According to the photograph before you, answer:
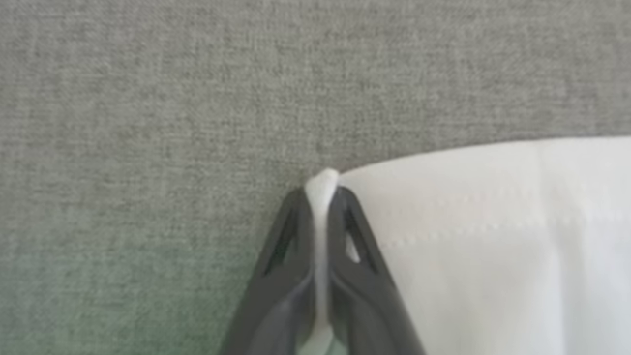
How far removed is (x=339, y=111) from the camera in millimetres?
110

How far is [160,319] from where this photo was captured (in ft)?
0.313

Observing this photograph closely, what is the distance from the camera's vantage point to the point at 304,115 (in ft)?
0.357

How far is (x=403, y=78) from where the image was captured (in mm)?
114

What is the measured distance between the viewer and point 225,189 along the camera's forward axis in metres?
0.103

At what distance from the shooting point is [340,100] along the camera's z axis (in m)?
0.111

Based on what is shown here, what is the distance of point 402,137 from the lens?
4.38 inches

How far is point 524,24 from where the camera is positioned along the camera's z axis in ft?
0.393

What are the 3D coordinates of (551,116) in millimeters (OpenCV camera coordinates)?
(56, -15, 115)

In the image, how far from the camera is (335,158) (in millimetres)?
109

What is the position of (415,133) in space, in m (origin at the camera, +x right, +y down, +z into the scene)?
(0.023, -0.010, 0.112)
